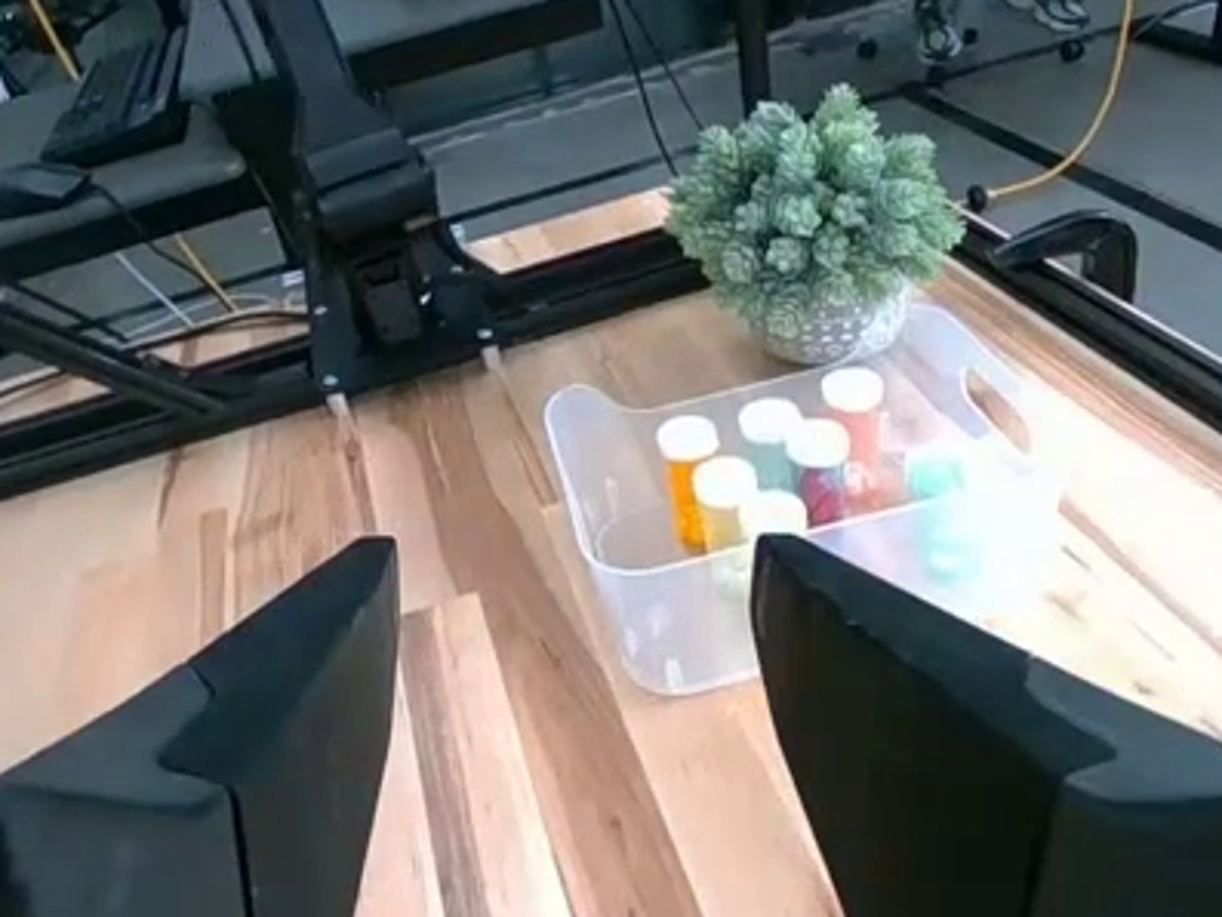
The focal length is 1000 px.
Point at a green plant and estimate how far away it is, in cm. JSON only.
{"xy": [814, 220], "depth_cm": 50.7}
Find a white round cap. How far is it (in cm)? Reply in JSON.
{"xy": [771, 416], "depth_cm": 45.4}
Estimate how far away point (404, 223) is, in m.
0.630
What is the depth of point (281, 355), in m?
0.693
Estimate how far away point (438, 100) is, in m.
3.531
